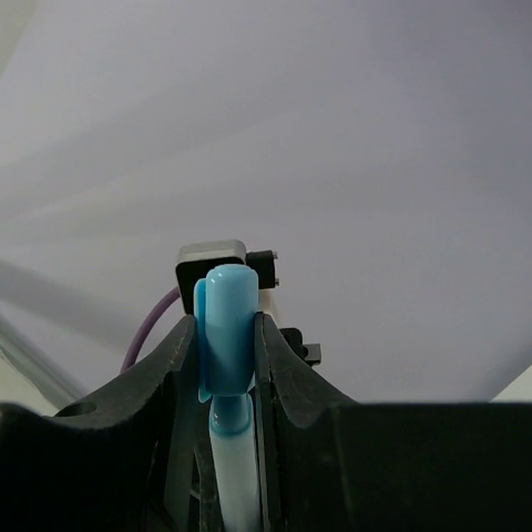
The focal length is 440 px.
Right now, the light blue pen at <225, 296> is 1.8 centimetres from the gripper tips.
